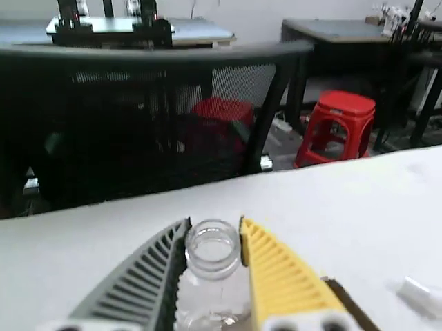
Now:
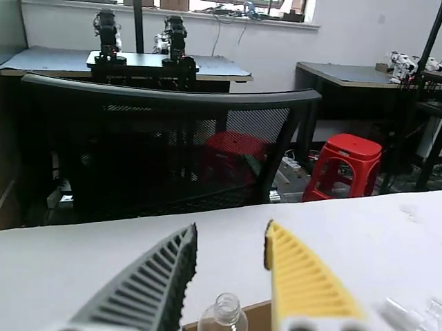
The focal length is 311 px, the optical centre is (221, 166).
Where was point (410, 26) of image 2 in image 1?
out of view
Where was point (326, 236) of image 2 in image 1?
[324, 205]
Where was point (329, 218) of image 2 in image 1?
[327, 184]
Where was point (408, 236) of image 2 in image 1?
[414, 199]
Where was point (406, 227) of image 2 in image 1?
[411, 189]
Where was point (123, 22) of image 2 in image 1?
out of view
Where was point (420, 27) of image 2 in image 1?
out of view
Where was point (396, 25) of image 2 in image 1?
out of view
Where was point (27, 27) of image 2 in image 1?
out of view
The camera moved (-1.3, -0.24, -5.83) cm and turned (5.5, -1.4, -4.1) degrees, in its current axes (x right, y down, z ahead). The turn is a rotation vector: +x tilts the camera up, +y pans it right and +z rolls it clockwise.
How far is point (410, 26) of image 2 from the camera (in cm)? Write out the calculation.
Match in image 1: out of view, so can't triangulate
Depth ≈ 238.9 cm
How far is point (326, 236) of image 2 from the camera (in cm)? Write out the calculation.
Match in image 1: (324, 205)
Lens distortion: small
Without the rotation = (324, 205) rotated by (-5.5, 1.4, 4.1) degrees = (330, 244)
Disparity in y = 244 − 236 = 8 px, too small to triangulate
Depth ≈ 45.8 cm
